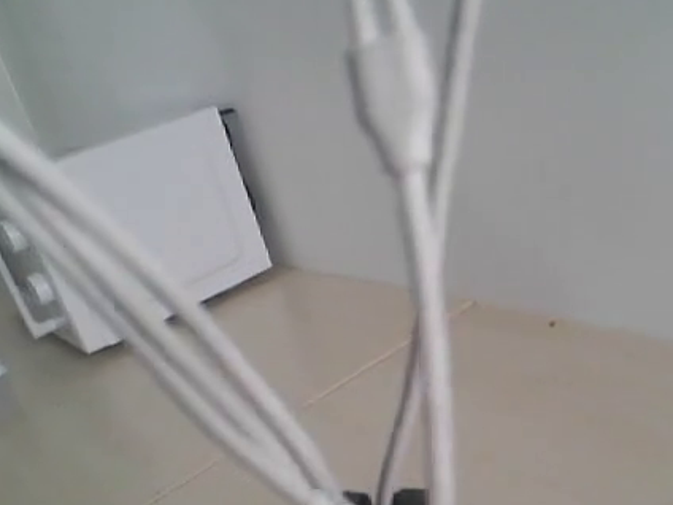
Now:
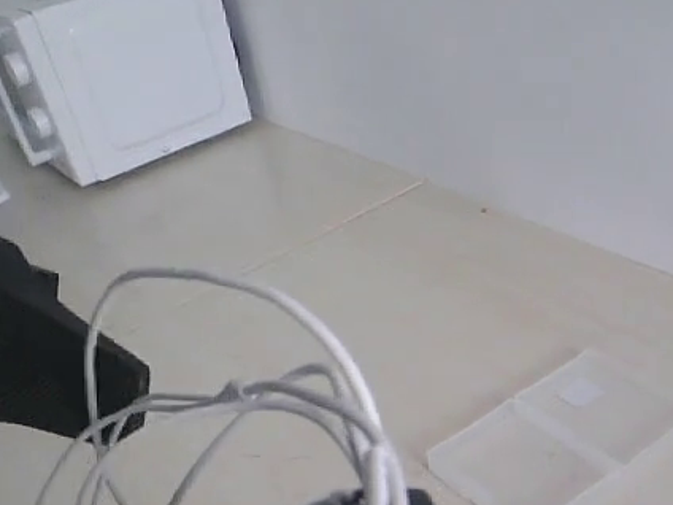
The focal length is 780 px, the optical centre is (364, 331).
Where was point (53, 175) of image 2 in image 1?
[58, 347]
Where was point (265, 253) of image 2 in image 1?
[299, 401]
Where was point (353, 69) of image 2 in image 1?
[379, 192]
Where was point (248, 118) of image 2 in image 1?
[268, 265]
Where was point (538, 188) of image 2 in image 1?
[619, 288]
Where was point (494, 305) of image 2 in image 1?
[596, 432]
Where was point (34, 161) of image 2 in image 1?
[37, 333]
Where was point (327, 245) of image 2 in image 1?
[372, 384]
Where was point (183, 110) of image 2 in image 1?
[197, 262]
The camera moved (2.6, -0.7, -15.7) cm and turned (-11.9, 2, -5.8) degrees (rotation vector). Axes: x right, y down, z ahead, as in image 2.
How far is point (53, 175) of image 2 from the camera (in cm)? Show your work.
Match in image 1: (58, 347)
Lens distortion: small
With the camera's turn undone = (58, 347) rotated by (11.9, -2, 5.8) degrees = (27, 149)
Disparity in x = 27 - 53 = -26 px
Pixels from centre = 27 - 364 = -337 px
Depth = (focal length * move right - pixels from centre * move ahead) / disparity = (780 * 2.6 - (-337) * (-15.7)) / (-26) = (2028 - 5290.9) / (-26) = -3262.9 / (-26) = 125.5 cm
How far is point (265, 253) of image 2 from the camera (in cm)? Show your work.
Match in image 1: (299, 401)
Lens distortion: small
With the camera's turn undone = (299, 401) rotated by (11.9, -2, 5.8) degrees = (273, 230)
Disparity in y = 230 - 253 = -23 px
Pixels from centre = 230 - 331 = -101 px
Depth = (focal length * move down - pixels from centre * move ahead) / disparity = (780 * (-0.7) - (-101) * (-15.7)) / (-23) = (-546 - 1585.7) / (-23) = -2131.7 / (-23) = 92.7 cm
